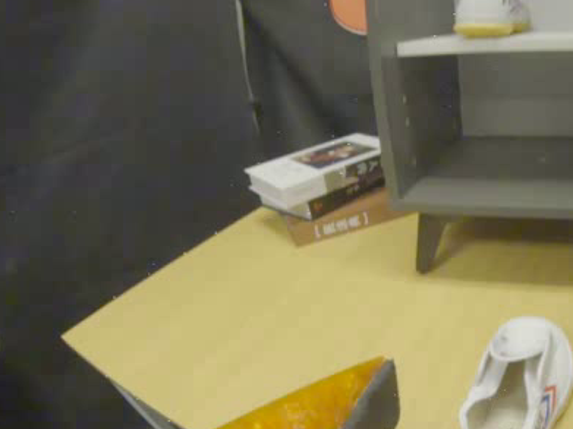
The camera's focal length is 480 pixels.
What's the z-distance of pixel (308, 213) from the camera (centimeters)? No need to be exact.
21
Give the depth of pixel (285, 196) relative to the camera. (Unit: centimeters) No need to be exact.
20
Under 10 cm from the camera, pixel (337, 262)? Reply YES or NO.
NO.
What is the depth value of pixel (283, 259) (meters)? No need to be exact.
0.21
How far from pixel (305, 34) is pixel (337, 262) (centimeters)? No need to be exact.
16
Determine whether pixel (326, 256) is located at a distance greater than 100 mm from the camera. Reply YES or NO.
YES.
